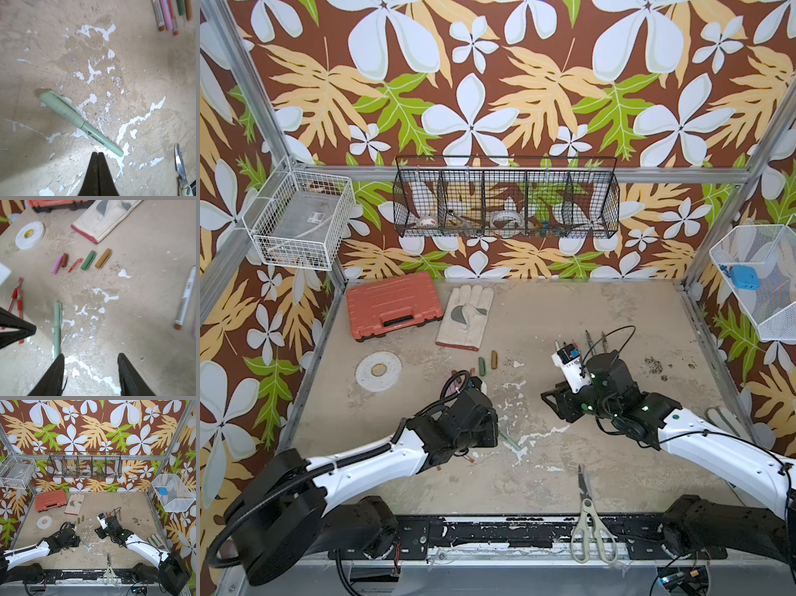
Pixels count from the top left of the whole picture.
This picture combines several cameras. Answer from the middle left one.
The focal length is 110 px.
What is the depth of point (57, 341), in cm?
24.4
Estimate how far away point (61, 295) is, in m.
0.287
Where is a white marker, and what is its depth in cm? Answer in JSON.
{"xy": [186, 297], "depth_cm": 20.3}
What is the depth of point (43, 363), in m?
0.238
